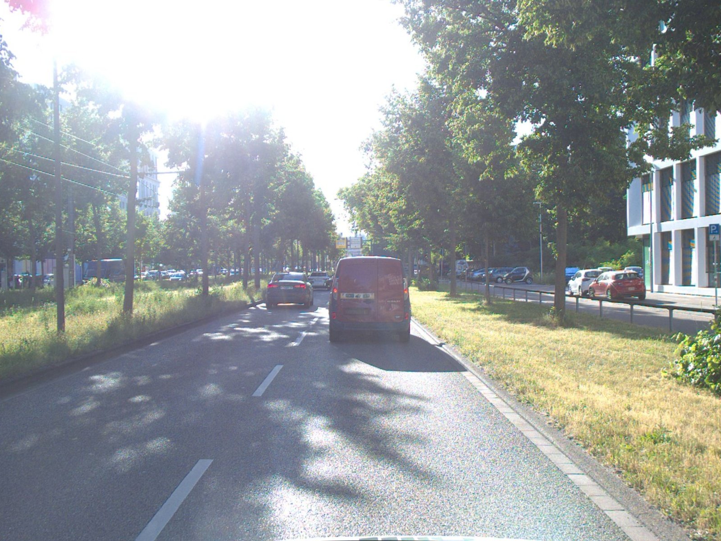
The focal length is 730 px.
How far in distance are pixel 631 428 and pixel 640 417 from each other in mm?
563

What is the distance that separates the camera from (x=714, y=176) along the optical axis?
3547 centimetres

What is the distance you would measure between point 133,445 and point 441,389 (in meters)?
4.18

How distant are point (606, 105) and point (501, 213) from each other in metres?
12.1

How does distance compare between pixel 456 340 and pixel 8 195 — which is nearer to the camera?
pixel 456 340

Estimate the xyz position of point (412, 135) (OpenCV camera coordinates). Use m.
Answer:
(2.64, -6.49, 36.75)

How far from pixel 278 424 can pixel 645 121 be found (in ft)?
48.8

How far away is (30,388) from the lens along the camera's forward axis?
31.0 ft

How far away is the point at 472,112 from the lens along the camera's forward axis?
18.5 m

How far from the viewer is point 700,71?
9913 mm

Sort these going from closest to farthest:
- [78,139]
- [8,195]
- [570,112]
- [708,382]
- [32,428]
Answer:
[32,428] → [708,382] → [570,112] → [8,195] → [78,139]

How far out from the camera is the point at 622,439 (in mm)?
6193

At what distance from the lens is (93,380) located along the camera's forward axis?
10.1 m

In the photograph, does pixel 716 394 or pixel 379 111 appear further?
pixel 379 111

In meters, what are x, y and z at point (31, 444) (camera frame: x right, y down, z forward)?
(-2.89, 1.46, 6.49)

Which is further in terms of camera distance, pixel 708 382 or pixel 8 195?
pixel 8 195

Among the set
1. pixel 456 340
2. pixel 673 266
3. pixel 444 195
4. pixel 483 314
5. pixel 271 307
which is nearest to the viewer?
pixel 456 340

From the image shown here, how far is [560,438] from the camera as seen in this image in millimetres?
6415

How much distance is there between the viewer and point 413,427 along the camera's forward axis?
7117mm

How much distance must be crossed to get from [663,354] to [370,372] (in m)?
4.72

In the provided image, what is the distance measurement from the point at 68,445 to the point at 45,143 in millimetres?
35277

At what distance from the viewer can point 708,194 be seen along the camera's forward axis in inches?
1429

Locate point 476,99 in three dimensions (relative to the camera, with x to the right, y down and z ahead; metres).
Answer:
(3.25, -4.57, 20.33)
